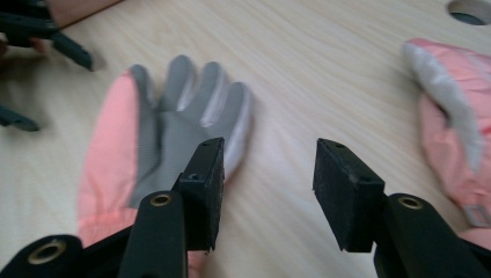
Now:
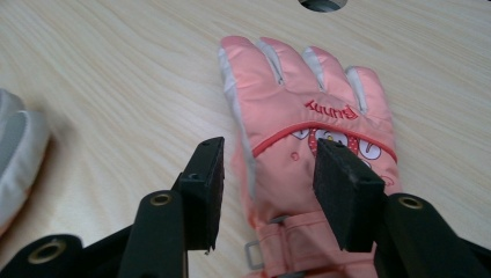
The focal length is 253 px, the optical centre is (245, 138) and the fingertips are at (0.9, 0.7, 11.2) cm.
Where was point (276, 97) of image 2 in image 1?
out of view
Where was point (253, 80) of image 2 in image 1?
[470, 75]
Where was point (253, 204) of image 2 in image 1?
[474, 174]
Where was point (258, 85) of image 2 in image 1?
[476, 79]
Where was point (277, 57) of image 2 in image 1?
[474, 59]
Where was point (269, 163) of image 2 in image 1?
out of view
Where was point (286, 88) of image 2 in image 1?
out of view
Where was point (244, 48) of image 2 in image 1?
[446, 48]
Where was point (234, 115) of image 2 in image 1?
[454, 101]
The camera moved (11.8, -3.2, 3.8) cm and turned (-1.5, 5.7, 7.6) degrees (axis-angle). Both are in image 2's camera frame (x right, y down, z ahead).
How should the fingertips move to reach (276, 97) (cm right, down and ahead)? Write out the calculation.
Match in image 1: out of view, so can't triangulate
Estimated depth ~ 13.1 cm
Right of the camera = (x - centre x) * depth / focal length = (276 - 245) * 13.1 / 253 = 1.6 cm
Down from the camera = (y - centre y) * depth / focal length = (97 - 138) * 13.1 / 253 = -2.1 cm
Offset = (right, down, depth) - fingertips = (1.6, -2.1, 13.1) - (0.9, 0.7, 11.2) = (0.7, -2.8, 1.9) cm
If I closed now, would that point be between the fingertips? no
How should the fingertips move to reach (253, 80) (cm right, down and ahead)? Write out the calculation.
Match in image 1: (470, 75)
Lens distortion: small
With the camera's turn undone = (470, 75) rotated by (1.5, -5.7, -7.6) degrees = (420, 47)
Parallax in x = 420 - 253 = 167 px
Pixels from centre = 420 - 245 = 175 px
Depth = (focal length * move right - pixels from centre * move ahead) / parallax = (253 * 11.8 - 175 * 3.8) / 167 = (2985.4 - 665) / 167 = 2320.4 / 167 = 13.9 cm
Right of the camera = (x - centre x) * depth / focal length = (253 - 245) * 13.9 / 253 = 0.4 cm
Down from the camera = (y - centre y) * depth / focal length = (80 - 138) * 13.9 / 253 = -3.2 cm
Offset = (right, down, depth) - fingertips = (0.4, -3.2, 13.9) - (0.9, 0.7, 11.2) = (-0.5, -3.9, 2.7) cm
If I closed now, would that point be between the fingertips? no
